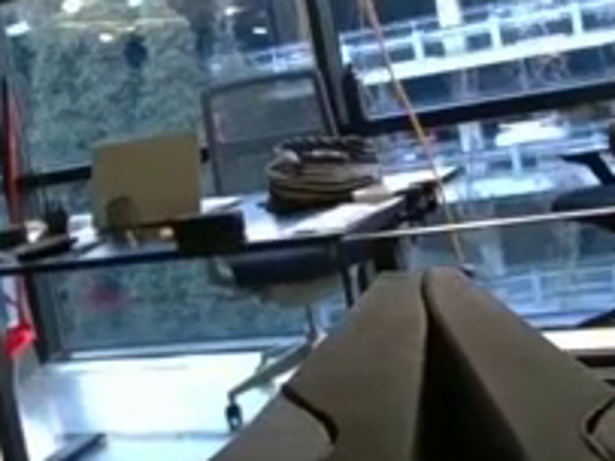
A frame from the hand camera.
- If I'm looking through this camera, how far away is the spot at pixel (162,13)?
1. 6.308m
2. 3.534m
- 2.
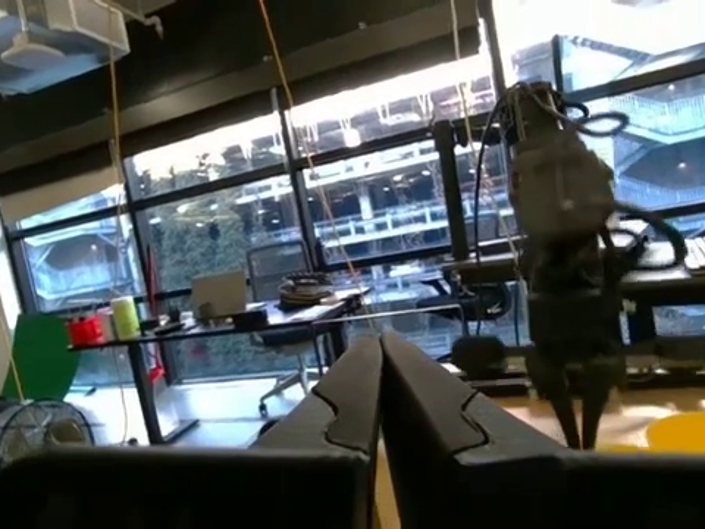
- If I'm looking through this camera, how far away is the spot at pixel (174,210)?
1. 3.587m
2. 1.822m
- 1.
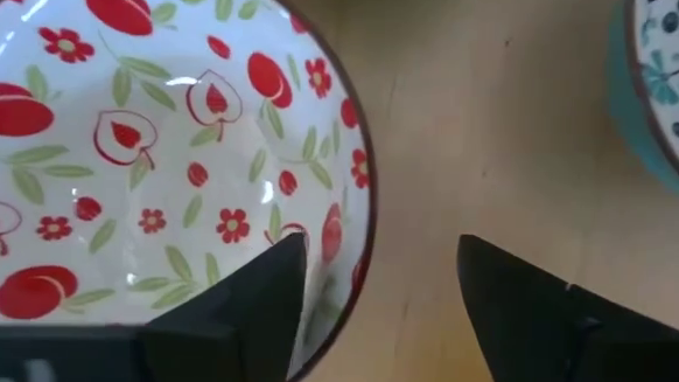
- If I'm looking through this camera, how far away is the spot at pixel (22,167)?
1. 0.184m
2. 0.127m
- 2.
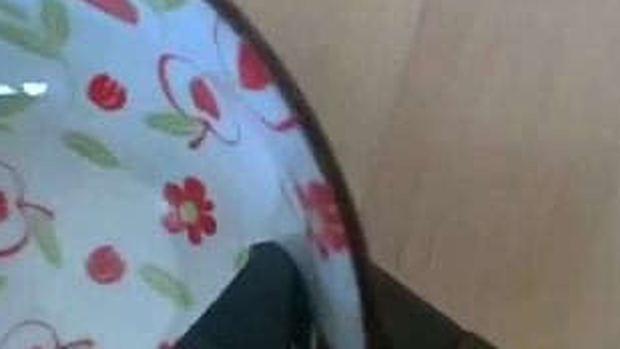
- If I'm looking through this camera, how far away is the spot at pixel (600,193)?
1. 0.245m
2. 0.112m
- 2.
